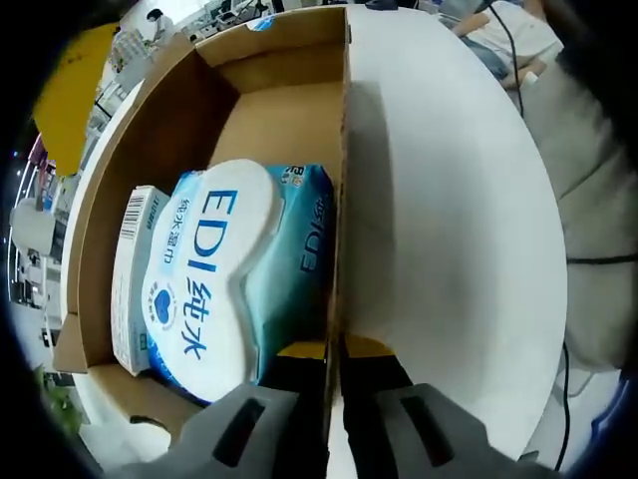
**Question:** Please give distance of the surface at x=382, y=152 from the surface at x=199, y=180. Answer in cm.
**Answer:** 12.7 centimeters

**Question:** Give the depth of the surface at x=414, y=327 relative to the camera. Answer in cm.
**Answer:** 11.8 centimeters

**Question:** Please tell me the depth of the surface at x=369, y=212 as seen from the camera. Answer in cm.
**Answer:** 13.8 centimeters

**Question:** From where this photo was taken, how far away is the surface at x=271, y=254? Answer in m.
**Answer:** 0.080 meters

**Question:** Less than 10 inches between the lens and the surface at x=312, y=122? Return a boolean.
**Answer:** true

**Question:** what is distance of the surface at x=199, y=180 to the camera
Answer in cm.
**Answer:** 8.8 centimeters

